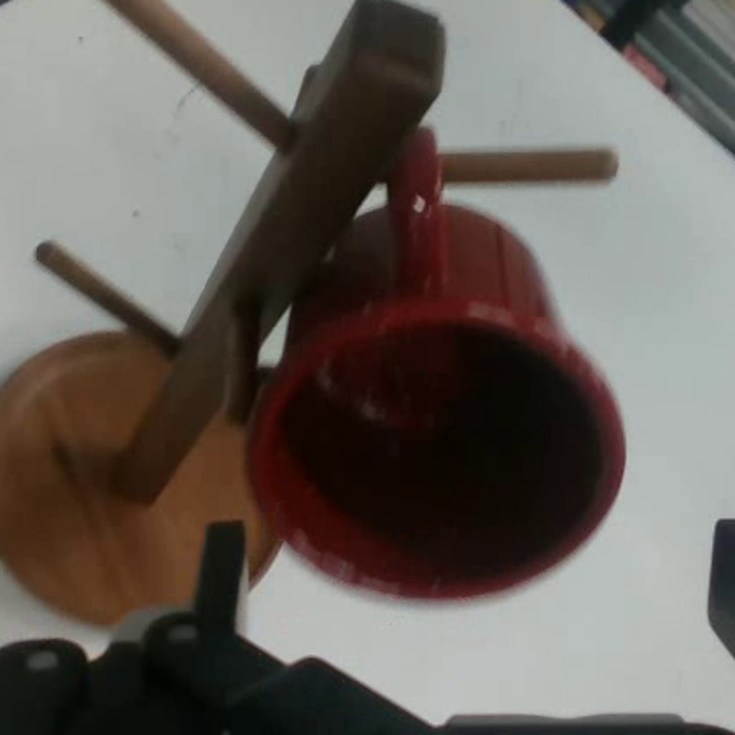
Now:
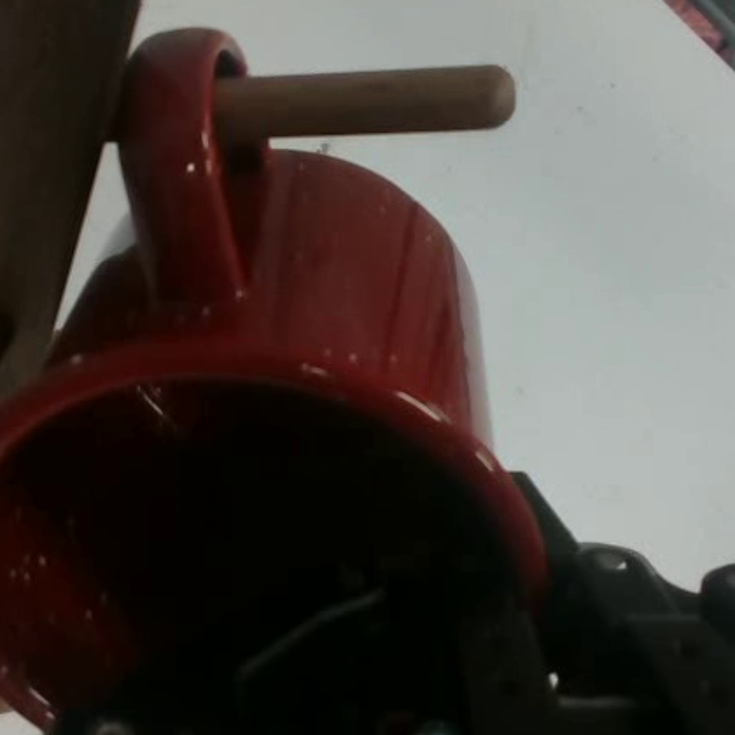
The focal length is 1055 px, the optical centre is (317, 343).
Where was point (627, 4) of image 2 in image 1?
[598, 62]
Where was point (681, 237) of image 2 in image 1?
[655, 250]
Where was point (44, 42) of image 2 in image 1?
[368, 131]
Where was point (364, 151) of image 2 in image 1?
hidden
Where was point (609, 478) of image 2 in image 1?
hidden
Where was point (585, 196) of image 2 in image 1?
[577, 220]
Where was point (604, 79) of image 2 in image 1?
[584, 124]
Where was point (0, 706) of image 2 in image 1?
hidden
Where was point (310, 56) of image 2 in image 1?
hidden
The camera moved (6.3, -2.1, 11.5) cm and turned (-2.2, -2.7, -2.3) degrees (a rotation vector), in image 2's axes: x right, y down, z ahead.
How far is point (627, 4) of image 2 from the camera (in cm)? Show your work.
In image 1: (598, 62)
Lens distortion: small
Without the rotation = (598, 62) rotated by (2.2, 2.7, 2.3) degrees = (668, 27)
Parallax in x = 668 - 627 = 41 px
Pixels from centre = 668 - 317 = 351 px
Depth = (focal length * move right - pixels from centre * move ahead) / parallax = (1055 * 6.3 - 351 * 11.5) / 41 = (6646.5 - 4036.5) / 41 = 2610 / 41 = 63.7 cm
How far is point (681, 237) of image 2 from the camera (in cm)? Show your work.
In image 1: (655, 250)
Lens distortion: small
Without the rotation = (655, 250) rotated by (2.2, 2.7, 2.3) degrees = (717, 222)
Parallax in x = 717 - 681 = 36 px
Pixels from centre = 717 - 317 = 400 px
Depth = (focal length * move right - pixels from centre * move ahead) / parallax = (1055 * 6.3 - 400 * 11.5) / 36 = (6646.5 - 4600) / 36 = 2046.5 / 36 = 56.8 cm
